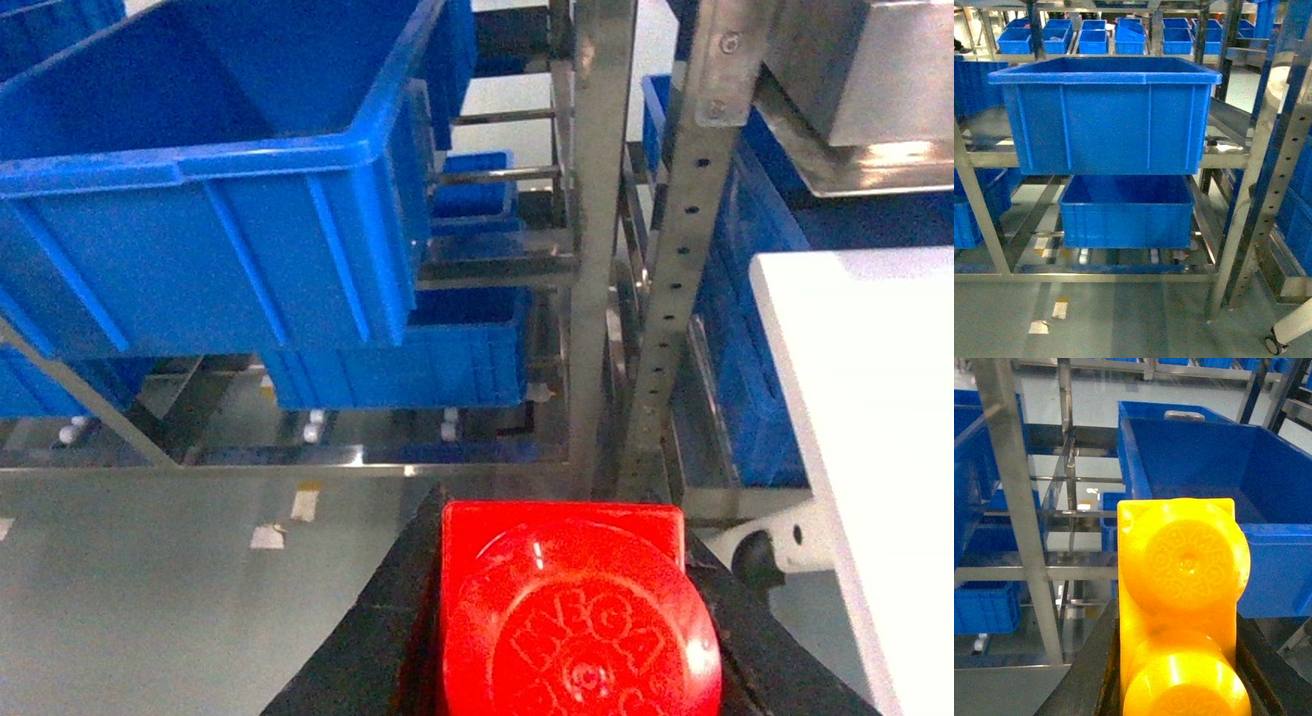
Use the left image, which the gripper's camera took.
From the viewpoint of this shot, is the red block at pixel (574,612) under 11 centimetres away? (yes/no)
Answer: yes
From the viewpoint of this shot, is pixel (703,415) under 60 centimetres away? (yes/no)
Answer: no
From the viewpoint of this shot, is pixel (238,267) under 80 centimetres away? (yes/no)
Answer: yes
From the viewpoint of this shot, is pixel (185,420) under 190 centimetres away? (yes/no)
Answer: yes
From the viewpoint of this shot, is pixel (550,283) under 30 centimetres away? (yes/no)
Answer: no
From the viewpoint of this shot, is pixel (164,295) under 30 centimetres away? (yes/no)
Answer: no
